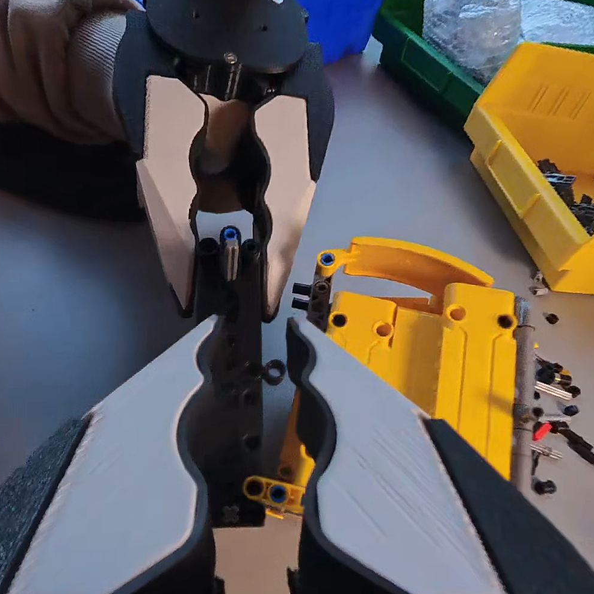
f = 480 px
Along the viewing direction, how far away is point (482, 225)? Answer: approximately 446 millimetres
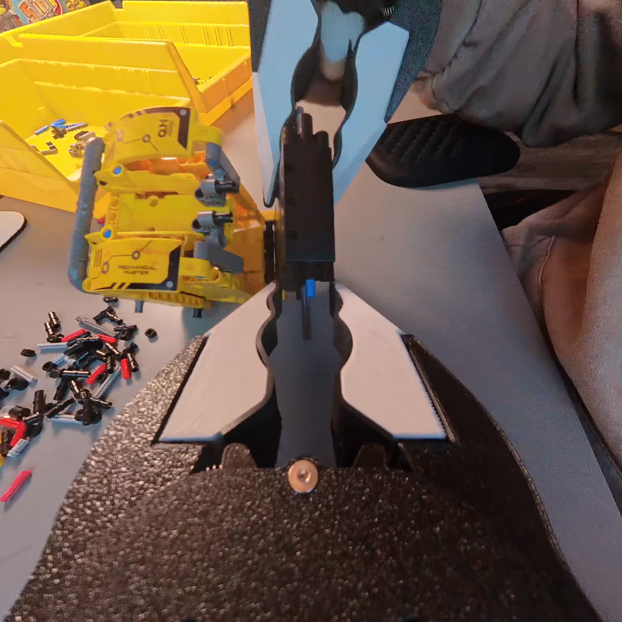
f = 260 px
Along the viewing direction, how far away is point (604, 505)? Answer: approximately 140 millimetres
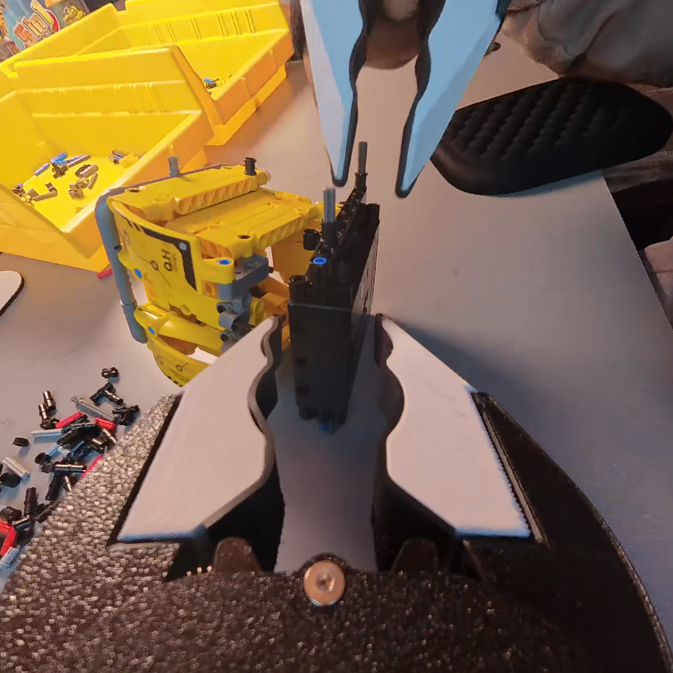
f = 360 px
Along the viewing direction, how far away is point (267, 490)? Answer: approximately 69 millimetres
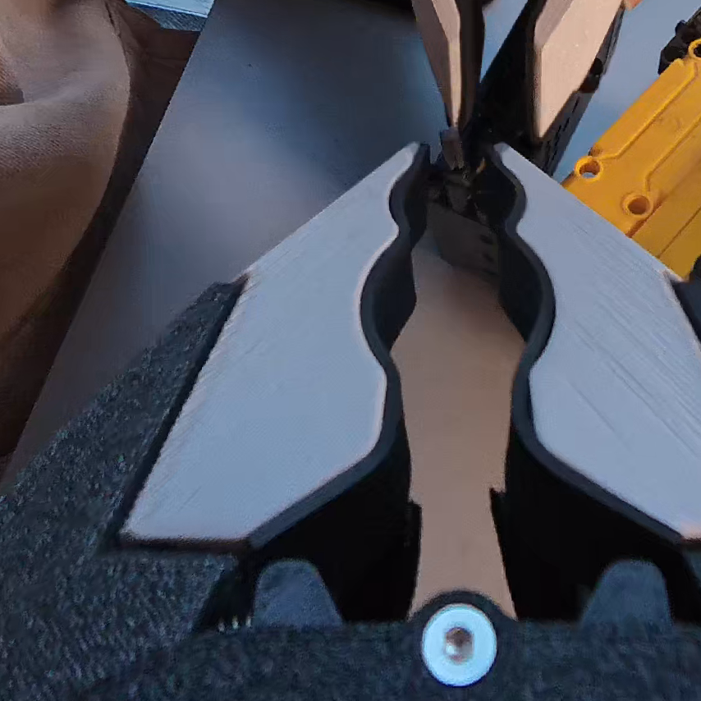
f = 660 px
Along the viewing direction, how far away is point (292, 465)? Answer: approximately 75 millimetres
